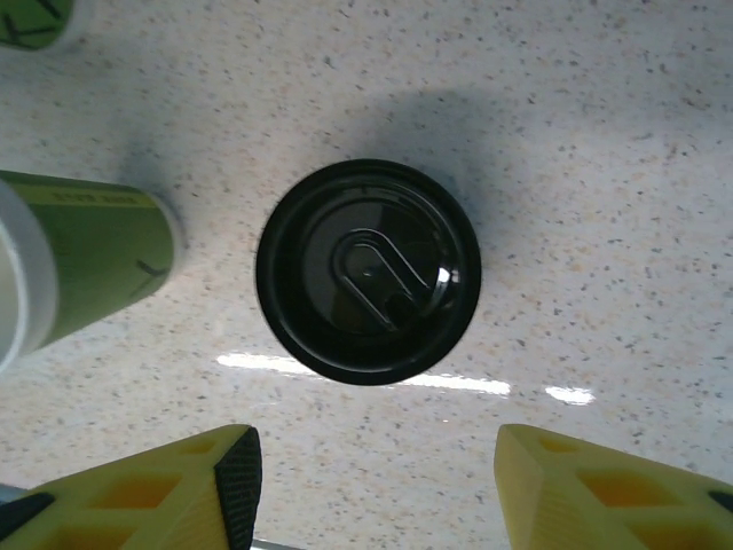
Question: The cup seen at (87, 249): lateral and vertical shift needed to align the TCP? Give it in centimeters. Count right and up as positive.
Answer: [-11.9, 0.1]

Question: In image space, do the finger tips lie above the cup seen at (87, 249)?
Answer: no

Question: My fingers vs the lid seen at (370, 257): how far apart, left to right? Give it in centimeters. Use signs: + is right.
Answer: -0.1

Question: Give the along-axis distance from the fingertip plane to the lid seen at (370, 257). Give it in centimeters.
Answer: 10.8

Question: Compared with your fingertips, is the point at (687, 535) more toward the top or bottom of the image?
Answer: bottom

